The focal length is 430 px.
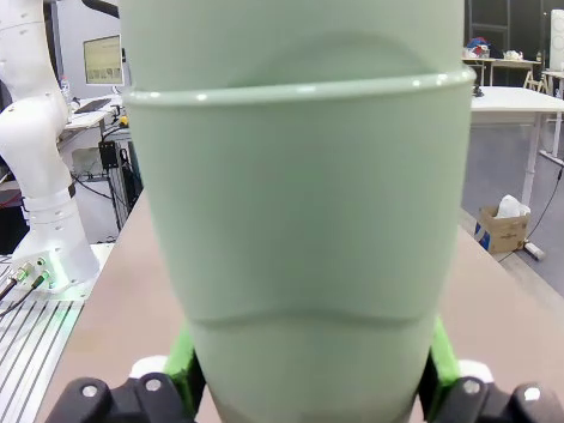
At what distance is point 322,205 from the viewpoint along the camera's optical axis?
0.214ft

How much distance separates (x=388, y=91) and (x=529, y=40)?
7.121 metres

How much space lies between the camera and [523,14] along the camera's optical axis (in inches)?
209.12

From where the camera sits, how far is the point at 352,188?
6.4 cm

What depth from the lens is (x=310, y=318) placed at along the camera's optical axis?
0.078 metres

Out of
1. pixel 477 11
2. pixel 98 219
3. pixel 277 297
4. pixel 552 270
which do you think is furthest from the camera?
pixel 477 11

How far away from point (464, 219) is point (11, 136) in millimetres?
2688

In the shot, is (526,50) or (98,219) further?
(526,50)

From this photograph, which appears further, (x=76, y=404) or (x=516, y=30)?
(x=516, y=30)

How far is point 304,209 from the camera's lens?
0.066 metres

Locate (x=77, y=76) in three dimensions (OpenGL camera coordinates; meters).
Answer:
(-1.753, 1.144, -3.265)

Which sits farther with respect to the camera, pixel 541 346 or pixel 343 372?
pixel 541 346

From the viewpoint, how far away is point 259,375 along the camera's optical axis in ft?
0.293

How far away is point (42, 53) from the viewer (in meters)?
0.668

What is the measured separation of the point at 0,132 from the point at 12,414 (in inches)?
18.62

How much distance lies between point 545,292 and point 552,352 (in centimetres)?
186.3

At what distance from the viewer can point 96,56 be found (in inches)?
117.40

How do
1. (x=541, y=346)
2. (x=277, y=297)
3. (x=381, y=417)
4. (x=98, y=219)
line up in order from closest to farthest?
(x=277, y=297)
(x=381, y=417)
(x=541, y=346)
(x=98, y=219)

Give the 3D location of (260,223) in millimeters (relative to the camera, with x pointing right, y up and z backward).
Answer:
(-3, -2, -68)

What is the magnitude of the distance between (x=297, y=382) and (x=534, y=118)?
222.0 centimetres

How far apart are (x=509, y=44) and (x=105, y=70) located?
5.641 m

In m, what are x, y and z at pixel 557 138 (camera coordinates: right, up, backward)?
(2.977, 0.769, -3.944)

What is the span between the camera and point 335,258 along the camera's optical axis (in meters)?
0.070
